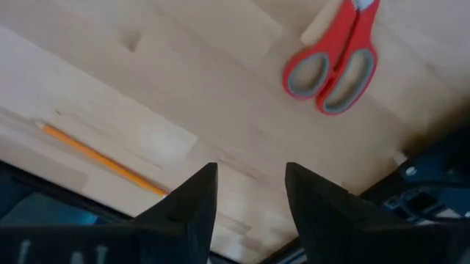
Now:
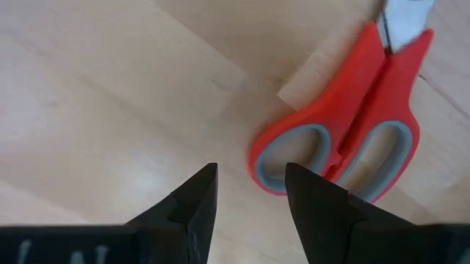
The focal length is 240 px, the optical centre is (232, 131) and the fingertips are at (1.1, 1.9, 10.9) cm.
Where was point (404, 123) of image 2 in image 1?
[369, 50]
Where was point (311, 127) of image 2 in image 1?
[319, 55]
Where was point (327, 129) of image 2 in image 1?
[328, 55]
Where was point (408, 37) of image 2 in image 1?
[368, 0]
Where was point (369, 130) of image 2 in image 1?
[350, 55]
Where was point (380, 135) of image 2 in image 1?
[356, 58]
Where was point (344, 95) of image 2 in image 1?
[336, 36]
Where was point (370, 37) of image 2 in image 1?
[349, 2]
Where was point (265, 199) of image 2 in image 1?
[292, 105]
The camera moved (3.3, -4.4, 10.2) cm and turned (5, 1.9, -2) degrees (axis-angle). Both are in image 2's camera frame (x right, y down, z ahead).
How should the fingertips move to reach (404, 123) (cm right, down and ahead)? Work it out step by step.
Same point in image 1: (369, 50)
Lens distortion: small
With the camera's turn undone = (369, 50) rotated by (-5, -1.9, 2) degrees = (358, 78)
Parallax in x = 358 - 404 = -46 px
Pixels from centre = 358 - 232 = 126 px
Depth = (focal length * move right - pixels from centre * move ahead) / parallax = (240 * 3.3 - 126 * 10.2) / (-46) = (792 - 1285.2) / (-46) = -493.2 / (-46) = 10.7 cm
Right of the camera = (x - centre x) * depth / focal length = (404 - 232) * 10.7 / 240 = 7.7 cm
Down from the camera = (y - centre y) * depth / focal length = (123 - 131) * 10.7 / 240 = -0.4 cm
Offset = (right, down, depth) - fingertips = (7.7, -0.4, 10.7) - (1.1, 1.9, 10.9) = (6.6, -2.3, -0.2) cm
Between the fingers? no
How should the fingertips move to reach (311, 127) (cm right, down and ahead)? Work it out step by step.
Same point in image 1: (319, 55)
Lens distortion: too large to triangulate
Estimated depth ≈ 11.1 cm
Right of the camera = (x - centre x) * depth / focal length = (311 - 232) * 11.1 / 240 = 3.7 cm
Down from the camera = (y - centre y) * depth / focal length = (127 - 131) * 11.1 / 240 = -0.2 cm
Offset = (right, down, depth) - fingertips = (3.7, -0.2, 11.1) - (1.1, 1.9, 10.9) = (2.6, -2.1, 0.2) cm
Between the fingers? no
